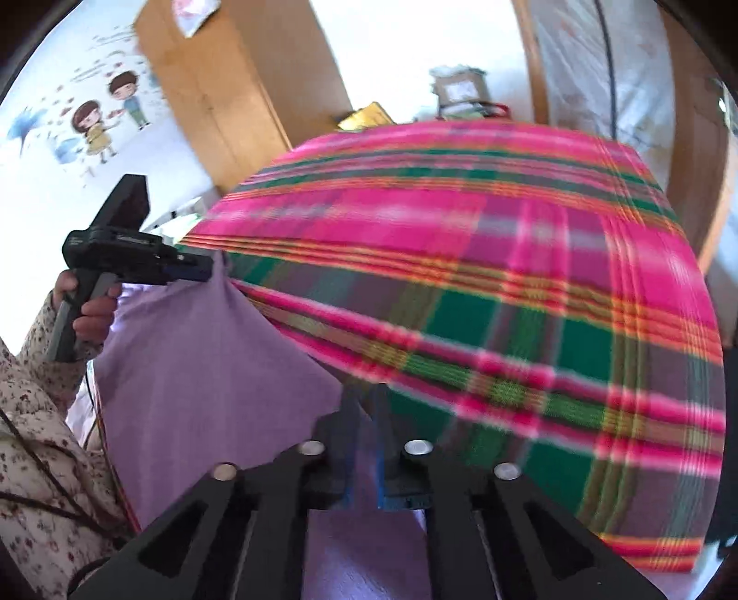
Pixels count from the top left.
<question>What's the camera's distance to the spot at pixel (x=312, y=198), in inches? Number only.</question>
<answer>13.6</answer>
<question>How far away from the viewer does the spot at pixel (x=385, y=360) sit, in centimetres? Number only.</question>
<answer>16.2</answer>
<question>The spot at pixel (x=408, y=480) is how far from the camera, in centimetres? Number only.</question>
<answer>7.2</answer>
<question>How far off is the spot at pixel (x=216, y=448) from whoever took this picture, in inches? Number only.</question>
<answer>5.6</answer>
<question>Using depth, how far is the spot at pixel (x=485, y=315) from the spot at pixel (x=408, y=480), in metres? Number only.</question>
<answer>0.116</answer>
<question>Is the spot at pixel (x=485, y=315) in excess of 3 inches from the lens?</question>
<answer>Yes</answer>
